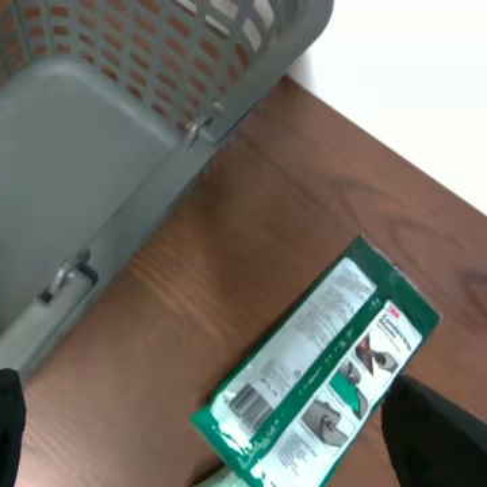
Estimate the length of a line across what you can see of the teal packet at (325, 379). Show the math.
Real size ≈ 13.2 cm
Endpoints: (273, 332), (368, 417)
Size in pixels = sqrt((368 - 273)^2 + (417 - 332)^2) = 127 px
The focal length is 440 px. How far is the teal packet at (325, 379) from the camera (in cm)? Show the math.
Distance from the camera = focal length * real size / size in pixels = 440 * 13.2 / 127 = 45.7 cm
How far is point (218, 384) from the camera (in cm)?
45.6
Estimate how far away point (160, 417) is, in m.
0.435
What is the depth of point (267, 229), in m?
0.522
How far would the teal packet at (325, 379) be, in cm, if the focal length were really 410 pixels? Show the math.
Distance from the camera = focal length * real size / size in pixels = 410 * 13.2 / 127 = 42.6 cm
